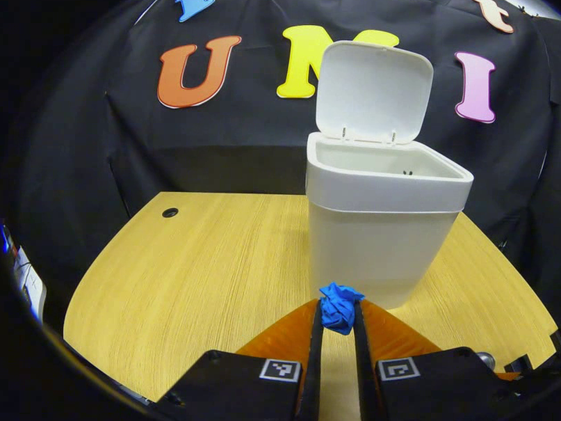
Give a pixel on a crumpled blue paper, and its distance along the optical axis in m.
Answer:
(339, 306), 0.134 m

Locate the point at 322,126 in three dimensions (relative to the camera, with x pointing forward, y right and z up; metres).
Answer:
(0.313, 0.059, 0.146)

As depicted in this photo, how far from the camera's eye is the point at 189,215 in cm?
58.2

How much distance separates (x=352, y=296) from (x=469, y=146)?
688 mm

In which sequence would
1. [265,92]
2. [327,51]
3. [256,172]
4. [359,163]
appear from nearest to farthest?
[327,51], [359,163], [265,92], [256,172]

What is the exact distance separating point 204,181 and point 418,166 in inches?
24.31

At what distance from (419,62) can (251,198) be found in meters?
0.565

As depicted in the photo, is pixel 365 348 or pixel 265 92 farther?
pixel 265 92

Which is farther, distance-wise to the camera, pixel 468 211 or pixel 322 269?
pixel 468 211

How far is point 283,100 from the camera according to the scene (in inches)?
21.11

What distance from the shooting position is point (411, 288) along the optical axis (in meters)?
0.249

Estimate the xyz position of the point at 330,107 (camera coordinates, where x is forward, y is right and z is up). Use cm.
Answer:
(29.4, 6.6, 17.5)

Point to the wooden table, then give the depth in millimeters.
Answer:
[196, 269], 398 millimeters

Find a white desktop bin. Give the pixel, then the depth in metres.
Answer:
[384,234], 0.196 metres

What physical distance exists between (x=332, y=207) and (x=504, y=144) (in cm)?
71.6

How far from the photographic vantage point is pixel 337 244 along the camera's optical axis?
0.697 feet

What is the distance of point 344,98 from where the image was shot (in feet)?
0.920

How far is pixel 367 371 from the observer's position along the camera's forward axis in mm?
64

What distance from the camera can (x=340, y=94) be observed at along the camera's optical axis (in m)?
0.277

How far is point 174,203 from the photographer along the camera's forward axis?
2.135 ft
